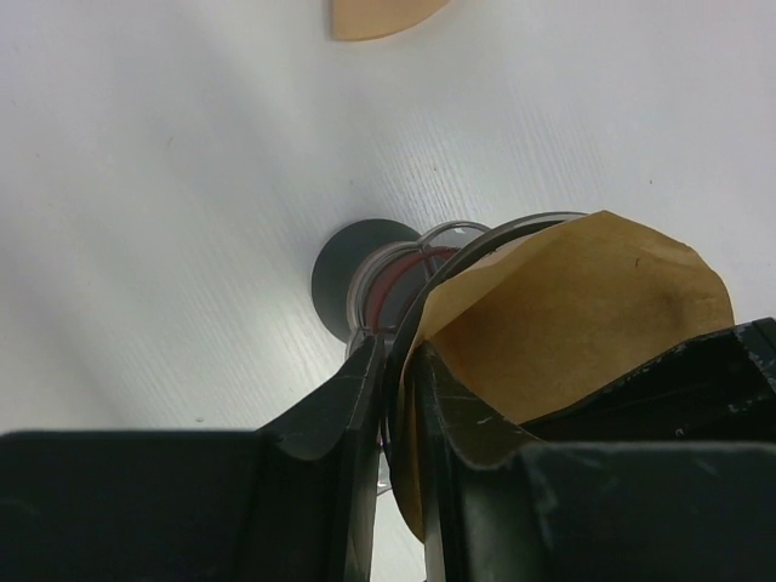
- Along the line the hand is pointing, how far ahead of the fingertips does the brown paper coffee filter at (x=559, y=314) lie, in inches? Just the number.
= 0.6
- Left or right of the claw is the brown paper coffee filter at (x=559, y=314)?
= right
